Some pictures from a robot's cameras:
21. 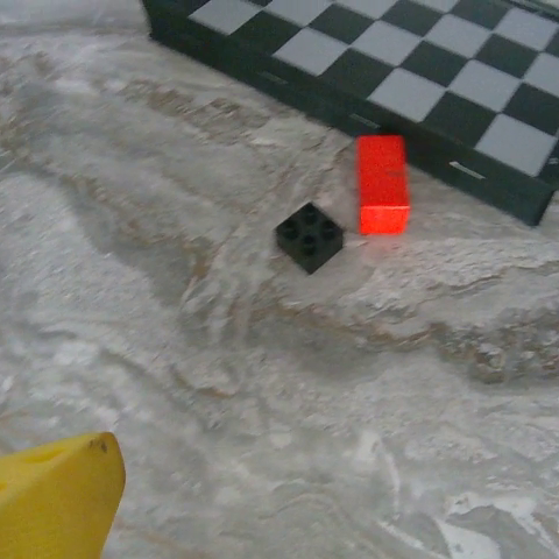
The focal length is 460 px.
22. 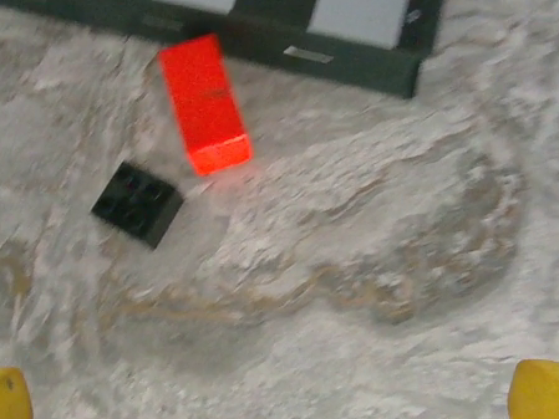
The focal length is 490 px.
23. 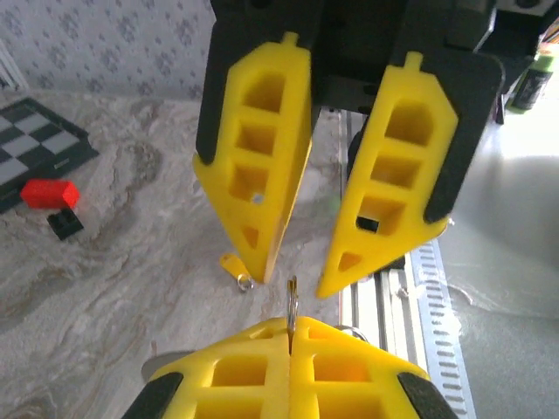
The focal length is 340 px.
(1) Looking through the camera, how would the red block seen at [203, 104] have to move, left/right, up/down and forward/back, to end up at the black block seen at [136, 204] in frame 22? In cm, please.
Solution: Left by 3.2 cm / down by 4.8 cm / back by 0.2 cm
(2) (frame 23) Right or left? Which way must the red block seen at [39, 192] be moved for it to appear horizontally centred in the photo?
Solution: Right
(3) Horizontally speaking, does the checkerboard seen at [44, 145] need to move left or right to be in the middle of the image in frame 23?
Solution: Right
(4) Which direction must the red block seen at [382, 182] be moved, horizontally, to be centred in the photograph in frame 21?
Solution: Left
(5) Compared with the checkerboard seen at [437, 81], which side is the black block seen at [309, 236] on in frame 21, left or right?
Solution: Left
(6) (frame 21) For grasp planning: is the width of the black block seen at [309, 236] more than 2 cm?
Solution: Yes
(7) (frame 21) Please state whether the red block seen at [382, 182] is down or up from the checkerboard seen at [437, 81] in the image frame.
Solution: Down
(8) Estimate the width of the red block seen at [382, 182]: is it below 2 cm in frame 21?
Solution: No
